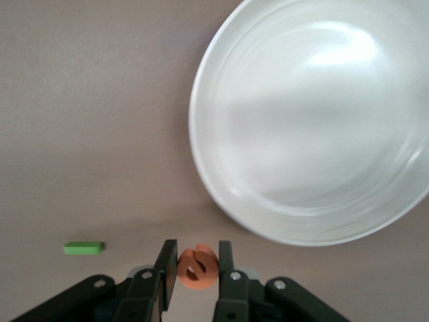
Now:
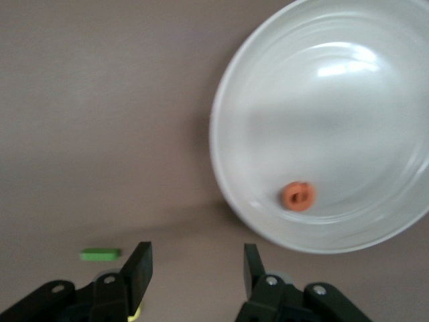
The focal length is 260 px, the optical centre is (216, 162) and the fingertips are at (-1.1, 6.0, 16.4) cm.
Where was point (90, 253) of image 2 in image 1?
[73, 246]
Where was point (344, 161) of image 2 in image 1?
[332, 151]
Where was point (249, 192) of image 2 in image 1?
[231, 184]
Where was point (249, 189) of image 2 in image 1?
[231, 181]
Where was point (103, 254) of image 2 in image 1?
[86, 247]
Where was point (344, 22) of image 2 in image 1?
[332, 1]
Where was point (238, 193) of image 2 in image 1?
[220, 185]
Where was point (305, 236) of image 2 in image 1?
[291, 228]
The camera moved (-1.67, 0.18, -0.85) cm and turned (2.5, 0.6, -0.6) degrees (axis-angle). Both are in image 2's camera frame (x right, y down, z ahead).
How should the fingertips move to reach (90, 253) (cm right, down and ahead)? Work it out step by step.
Match in image 1: (73, 246)
Lens distortion: small
Without the rotation = (73, 246) rotated by (-2.5, -0.6, 0.6) degrees = (66, 258)
Parallax in x = 66 - 90 = -24 px
Pixels from centre = 66 - 216 = -150 px
Depth = (focal length * move right - pixels from centre * move ahead) / parallax = (260 * (-1.67) - (-150) * (-0.85)) / (-24) = (-434.2 - 127.5) / (-24) = -561.7 / (-24) = 23.4 cm
Right of the camera = (x - centre x) * depth / focal length = (90 - 216) * 23.4 / 260 = -11.3 cm
Down from the camera = (y - centre y) * depth / focal length = (253 - 162) * 23.4 / 260 = 8.2 cm
Offset = (right, down, depth) - fingertips = (-11.3, 8.2, 23.4) - (-1.1, 6.0, 16.4) = (-10.2, 2.2, 7.0) cm
Would the fingertips close on that exact spot? no
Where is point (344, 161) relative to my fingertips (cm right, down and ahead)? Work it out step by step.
Match in image 1: (332, 151)
Lens distortion: small, but the parallax is too slight for a reliable depth
Depth by eye: about 21.8 cm
Right of the camera: about 10.9 cm
Down from the camera: about -0.1 cm
Offset = (right, down, depth) - fingertips = (10.9, -0.1, 21.8) - (-1.1, 6.0, 16.4) = (12.0, -6.1, 5.4) cm
Would the fingertips close on that exact spot? no
